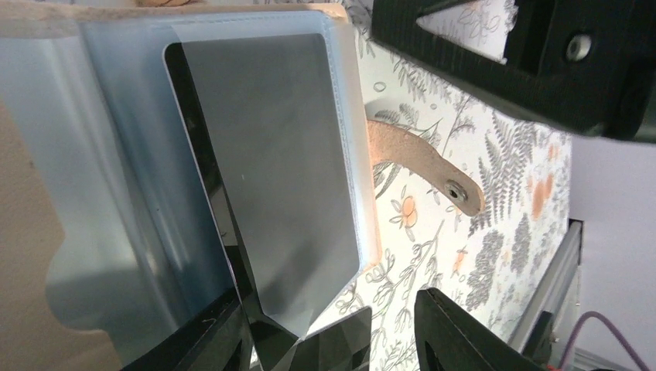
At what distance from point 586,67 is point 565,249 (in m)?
0.48

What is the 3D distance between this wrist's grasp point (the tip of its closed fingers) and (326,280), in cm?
2.0

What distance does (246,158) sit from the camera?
0.281 feet

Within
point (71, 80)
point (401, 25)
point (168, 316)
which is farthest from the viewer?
point (401, 25)

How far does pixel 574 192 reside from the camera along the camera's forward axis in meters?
0.52

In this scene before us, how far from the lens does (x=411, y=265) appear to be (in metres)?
0.18

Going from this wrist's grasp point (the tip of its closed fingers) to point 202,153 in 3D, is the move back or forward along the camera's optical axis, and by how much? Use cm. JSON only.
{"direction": "back", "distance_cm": 1.8}

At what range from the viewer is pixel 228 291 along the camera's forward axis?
8.8 cm

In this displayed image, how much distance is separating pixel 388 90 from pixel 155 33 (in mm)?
99

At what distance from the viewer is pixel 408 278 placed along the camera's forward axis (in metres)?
0.18

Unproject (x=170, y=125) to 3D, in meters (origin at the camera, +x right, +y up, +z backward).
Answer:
(-0.037, 0.014, -0.078)

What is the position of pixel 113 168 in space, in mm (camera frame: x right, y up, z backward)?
(-49, 4, -75)

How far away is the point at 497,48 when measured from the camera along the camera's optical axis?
0.744 feet

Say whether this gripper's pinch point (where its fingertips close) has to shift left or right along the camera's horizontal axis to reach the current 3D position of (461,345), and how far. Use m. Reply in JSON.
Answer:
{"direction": "right", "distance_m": 0.023}

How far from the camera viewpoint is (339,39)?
4.09 inches

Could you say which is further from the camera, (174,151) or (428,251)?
(428,251)

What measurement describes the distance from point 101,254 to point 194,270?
0.072ft

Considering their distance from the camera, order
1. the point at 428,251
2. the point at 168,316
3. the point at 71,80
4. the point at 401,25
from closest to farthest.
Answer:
the point at 71,80 < the point at 168,316 < the point at 401,25 < the point at 428,251

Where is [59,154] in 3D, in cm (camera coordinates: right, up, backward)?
(-5.6, 0.6, -6.9)

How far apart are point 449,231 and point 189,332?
0.17 meters

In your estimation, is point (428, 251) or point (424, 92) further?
point (428, 251)

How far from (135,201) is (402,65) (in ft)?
0.40

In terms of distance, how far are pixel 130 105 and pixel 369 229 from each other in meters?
0.09

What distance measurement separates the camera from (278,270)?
0.321 ft

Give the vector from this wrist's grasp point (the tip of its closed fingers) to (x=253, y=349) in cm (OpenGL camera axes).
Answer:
(-2.5, -1.5, -0.5)

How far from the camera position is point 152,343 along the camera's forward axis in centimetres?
8.6

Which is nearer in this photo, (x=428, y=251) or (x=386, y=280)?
(x=386, y=280)
